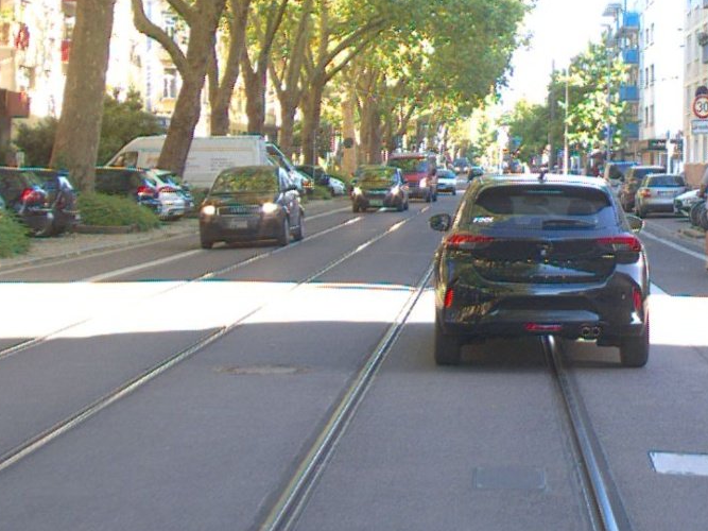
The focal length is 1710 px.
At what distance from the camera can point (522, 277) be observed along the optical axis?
1270 cm

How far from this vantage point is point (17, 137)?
77.2m

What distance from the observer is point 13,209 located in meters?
31.4

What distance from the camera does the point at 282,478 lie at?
8788 mm

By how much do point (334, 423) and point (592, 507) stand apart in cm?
299

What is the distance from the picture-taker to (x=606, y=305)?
41.4 feet

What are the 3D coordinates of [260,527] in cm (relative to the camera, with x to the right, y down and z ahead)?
(-39, 107, 754)

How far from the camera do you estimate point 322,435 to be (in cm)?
1008

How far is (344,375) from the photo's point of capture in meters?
12.9

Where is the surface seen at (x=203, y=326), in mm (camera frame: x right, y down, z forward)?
(-1419, 546, 16814)

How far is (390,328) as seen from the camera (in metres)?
16.6

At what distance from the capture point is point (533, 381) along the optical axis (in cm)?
1233

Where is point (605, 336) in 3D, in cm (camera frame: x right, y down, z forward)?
(188, 51, 1276)
